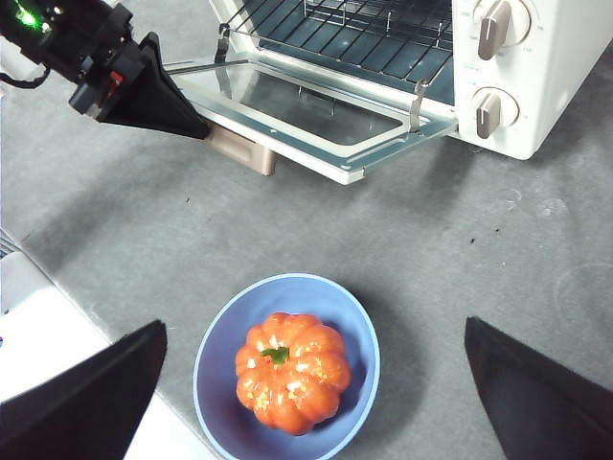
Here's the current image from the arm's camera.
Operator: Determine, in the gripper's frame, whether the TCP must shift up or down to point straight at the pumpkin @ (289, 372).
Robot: Down.
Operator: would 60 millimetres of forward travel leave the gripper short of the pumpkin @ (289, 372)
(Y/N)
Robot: Y.
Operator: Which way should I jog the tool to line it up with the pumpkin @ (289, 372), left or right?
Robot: Left.
